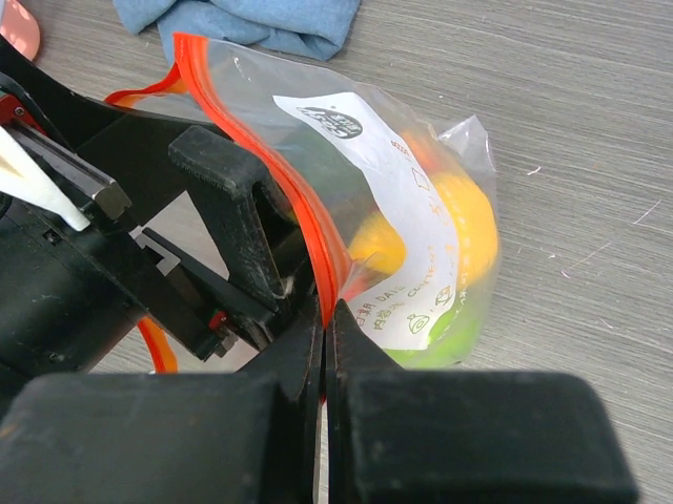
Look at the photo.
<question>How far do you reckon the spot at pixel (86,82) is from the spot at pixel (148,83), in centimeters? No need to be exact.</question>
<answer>Around 7 centimetres, point to point.</answer>
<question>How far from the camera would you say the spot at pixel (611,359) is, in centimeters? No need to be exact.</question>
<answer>Maybe 32 centimetres.</answer>
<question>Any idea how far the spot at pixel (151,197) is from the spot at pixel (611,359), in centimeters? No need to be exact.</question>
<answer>About 35 centimetres.</answer>
